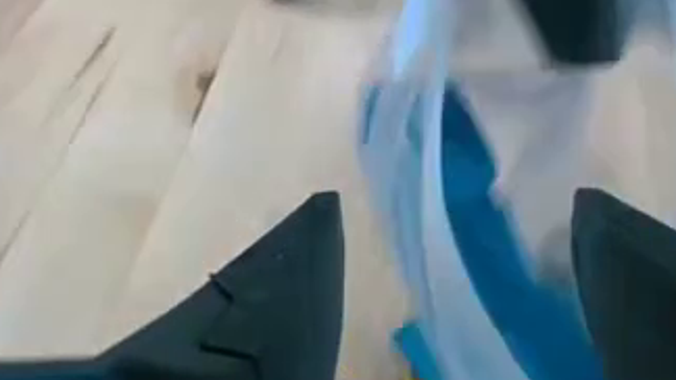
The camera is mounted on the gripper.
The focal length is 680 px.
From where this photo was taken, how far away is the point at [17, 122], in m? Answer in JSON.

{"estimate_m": 0.289}

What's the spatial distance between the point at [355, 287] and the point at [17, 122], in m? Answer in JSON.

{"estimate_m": 0.155}

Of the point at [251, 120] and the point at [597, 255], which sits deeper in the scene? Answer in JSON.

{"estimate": "point at [251, 120]"}

